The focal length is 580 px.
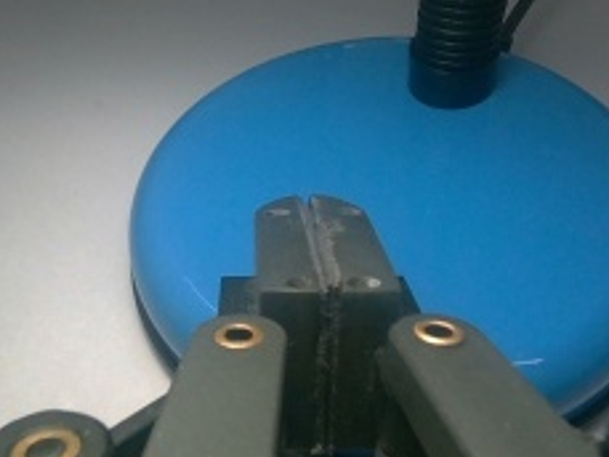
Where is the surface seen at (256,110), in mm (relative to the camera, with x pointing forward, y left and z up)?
(171, 14, 35)

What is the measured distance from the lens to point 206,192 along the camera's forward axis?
15.0 cm

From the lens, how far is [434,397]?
6.2 cm

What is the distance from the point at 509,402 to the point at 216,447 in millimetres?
31

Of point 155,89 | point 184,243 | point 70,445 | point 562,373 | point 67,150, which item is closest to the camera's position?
point 70,445

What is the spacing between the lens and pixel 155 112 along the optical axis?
0.215 meters

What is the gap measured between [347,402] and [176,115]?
0.156m

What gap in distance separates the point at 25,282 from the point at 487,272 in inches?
5.03

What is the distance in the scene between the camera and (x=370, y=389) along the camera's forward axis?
0.268ft

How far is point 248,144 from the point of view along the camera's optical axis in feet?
0.528

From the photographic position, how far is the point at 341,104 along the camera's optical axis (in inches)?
6.70

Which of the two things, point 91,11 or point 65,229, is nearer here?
point 65,229

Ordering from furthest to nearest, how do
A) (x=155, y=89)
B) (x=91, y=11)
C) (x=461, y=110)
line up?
(x=91, y=11) → (x=155, y=89) → (x=461, y=110)

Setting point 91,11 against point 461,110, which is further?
point 91,11

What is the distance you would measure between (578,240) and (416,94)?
6.1 centimetres

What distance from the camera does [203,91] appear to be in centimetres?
22.2

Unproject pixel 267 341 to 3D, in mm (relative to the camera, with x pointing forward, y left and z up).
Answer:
(70, 5, -14)

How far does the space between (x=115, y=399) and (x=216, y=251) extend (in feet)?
0.148

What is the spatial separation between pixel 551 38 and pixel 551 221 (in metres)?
0.121

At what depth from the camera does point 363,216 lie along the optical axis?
105mm

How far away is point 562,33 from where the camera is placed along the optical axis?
9.06 inches

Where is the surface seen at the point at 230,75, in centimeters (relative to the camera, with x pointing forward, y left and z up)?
(22.7, 2.9, 6.0)

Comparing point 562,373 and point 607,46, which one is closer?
point 562,373
